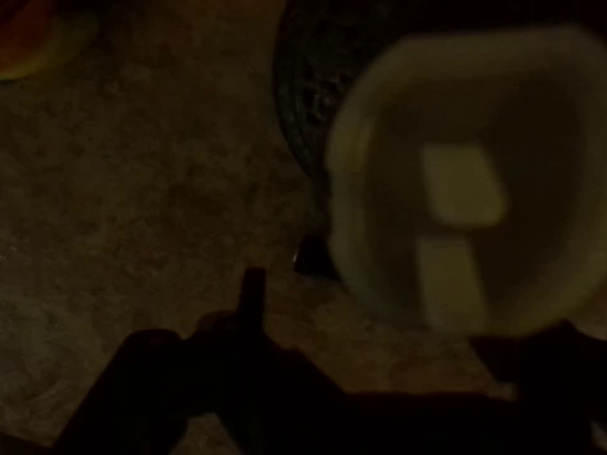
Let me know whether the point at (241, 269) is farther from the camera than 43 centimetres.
nope
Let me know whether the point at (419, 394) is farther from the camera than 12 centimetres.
yep
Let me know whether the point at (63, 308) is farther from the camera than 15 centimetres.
yep
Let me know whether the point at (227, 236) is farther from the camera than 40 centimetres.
nope
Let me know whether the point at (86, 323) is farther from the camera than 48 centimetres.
nope
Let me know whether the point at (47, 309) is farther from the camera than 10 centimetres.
yep
